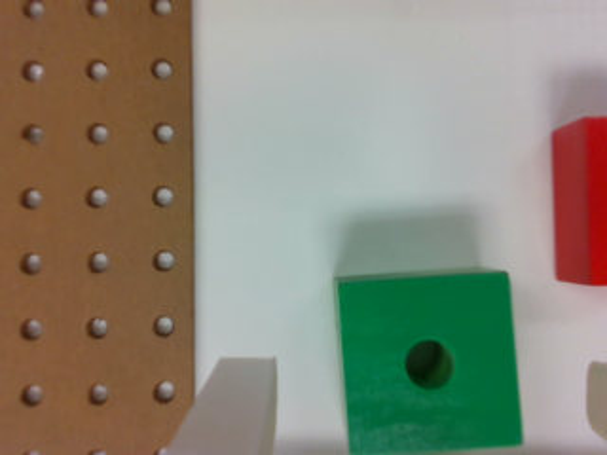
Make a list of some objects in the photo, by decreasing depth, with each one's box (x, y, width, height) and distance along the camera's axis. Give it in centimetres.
- green block with hole: [336, 269, 186, 186], 22.3 cm
- red block: [552, 118, 55, 168], 21.1 cm

